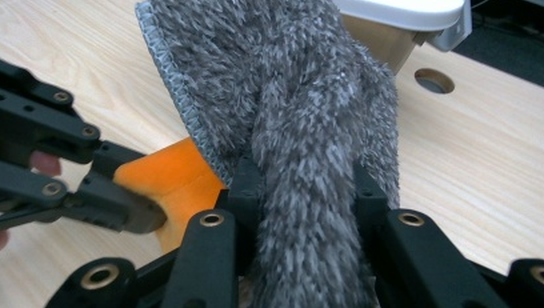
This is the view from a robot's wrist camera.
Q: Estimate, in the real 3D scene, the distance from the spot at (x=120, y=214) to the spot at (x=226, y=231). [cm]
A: 7.3 centimeters
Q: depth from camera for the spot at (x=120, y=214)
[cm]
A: 11.7 centimeters
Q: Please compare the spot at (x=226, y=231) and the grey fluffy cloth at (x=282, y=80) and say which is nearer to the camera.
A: The spot at (x=226, y=231)
